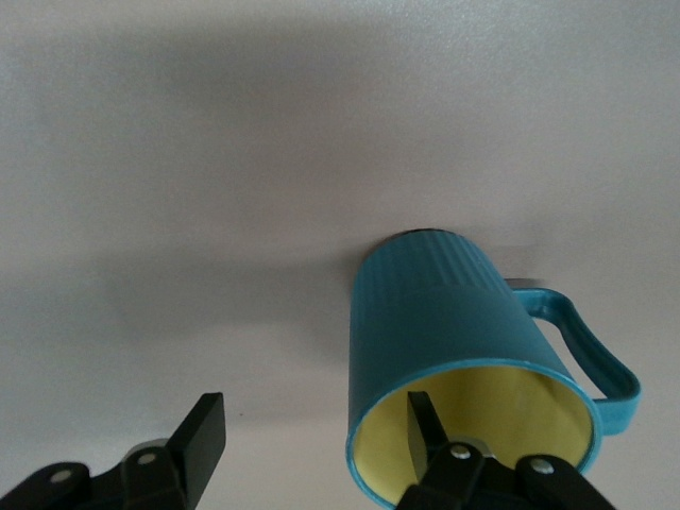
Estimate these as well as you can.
point (304,206) observed depth ... 19.2 centimetres
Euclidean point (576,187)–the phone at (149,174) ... can't see any phone
distance point (360,271) to point (494,177) ... 7.5 centimetres
cup pixel ... (446,319)
